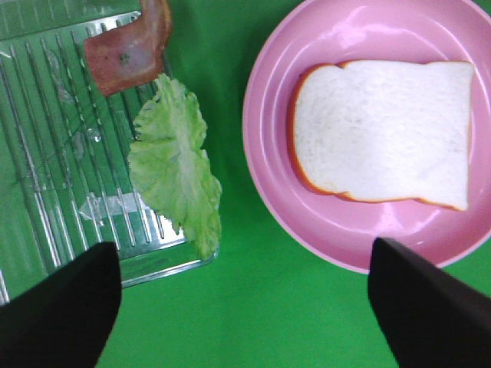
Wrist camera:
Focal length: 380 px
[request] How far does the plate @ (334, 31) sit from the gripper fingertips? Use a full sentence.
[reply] Measured at the fingertips, my distance to the plate @ (334, 31) is 21.6 centimeters.
